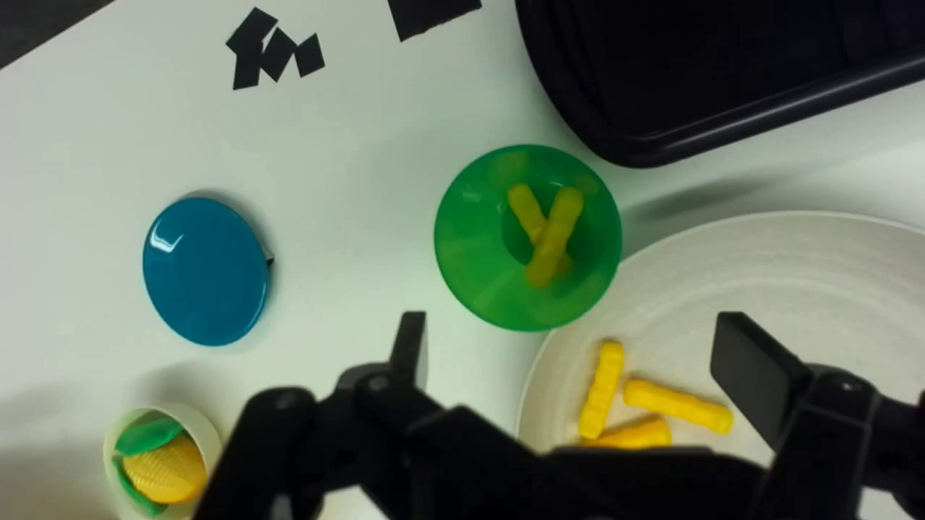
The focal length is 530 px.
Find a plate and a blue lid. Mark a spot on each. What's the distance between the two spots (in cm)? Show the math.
Plate: pixel (795, 253), depth: about 25.5 cm
Blue lid: pixel (207, 271), depth: about 34.8 cm
Gap in the image plane: about 32.8 cm
Depth gap = 34.8 - 25.5 = 9.3 cm
Straight-line distance = sqrt(gap in the image plane^2 + depth gap^2) = sqrt(32.8^2 + 9.3^2) = 34.1 cm
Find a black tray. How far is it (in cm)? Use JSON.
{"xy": [635, 137], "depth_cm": 24.8}
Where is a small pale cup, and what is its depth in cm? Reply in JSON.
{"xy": [207, 425], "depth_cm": 35.2}
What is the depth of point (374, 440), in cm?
11.1
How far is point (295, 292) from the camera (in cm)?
33.9
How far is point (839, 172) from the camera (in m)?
0.252
